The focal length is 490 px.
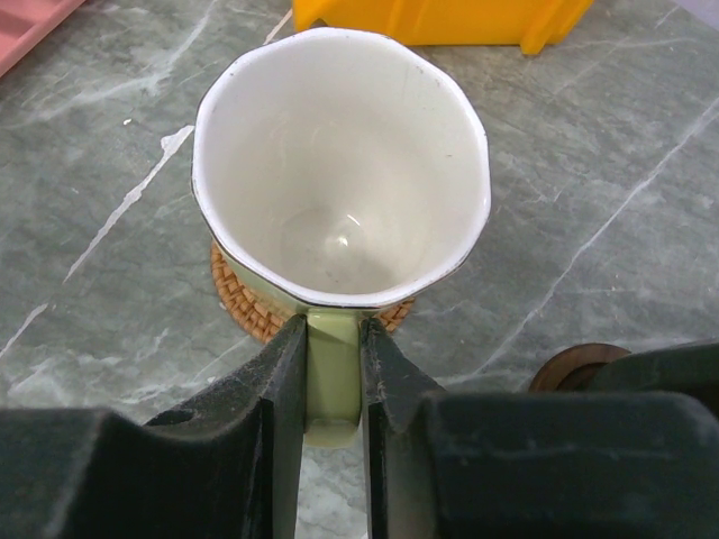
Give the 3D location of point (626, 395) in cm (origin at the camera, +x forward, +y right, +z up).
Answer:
(3.5, 1.9, -0.9)

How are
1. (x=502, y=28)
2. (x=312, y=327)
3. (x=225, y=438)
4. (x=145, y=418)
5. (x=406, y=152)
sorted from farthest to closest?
(x=502, y=28) > (x=145, y=418) > (x=406, y=152) > (x=312, y=327) > (x=225, y=438)

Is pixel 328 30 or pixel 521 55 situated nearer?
pixel 328 30

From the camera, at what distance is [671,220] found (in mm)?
290

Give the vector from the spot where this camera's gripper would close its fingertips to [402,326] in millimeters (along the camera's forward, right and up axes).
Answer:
(98, 29, -11)

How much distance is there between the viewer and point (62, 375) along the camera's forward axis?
0.216 meters

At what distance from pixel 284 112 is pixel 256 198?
31mm

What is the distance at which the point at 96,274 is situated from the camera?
229mm

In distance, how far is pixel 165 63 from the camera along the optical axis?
0.263 metres

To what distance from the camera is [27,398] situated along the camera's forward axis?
8.32 inches

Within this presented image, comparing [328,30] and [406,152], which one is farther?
[406,152]

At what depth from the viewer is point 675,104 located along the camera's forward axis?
12.37 inches

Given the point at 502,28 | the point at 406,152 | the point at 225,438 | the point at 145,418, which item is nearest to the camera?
the point at 225,438

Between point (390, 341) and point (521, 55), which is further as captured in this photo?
point (521, 55)

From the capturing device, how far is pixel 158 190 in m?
0.245

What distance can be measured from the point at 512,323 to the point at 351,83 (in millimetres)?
159

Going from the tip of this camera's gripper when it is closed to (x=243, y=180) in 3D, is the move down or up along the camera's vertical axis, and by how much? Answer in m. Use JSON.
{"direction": "up", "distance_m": 0.046}

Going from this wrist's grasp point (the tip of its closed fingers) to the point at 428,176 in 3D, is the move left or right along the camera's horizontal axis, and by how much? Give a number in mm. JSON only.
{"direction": "right", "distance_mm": 30}

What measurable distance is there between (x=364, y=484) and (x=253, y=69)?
0.598 feet

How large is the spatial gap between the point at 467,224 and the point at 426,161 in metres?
0.034

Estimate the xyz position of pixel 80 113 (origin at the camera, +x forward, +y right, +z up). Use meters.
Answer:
(0.248, -0.144, 0.080)

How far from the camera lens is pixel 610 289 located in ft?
0.893

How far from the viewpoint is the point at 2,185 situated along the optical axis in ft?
0.764

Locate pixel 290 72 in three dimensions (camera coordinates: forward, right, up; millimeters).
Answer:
(145, -21, 59)

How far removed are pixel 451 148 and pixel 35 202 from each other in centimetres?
20.3

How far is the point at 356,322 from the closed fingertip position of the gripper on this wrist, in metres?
0.015

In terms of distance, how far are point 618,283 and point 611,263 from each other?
12 mm
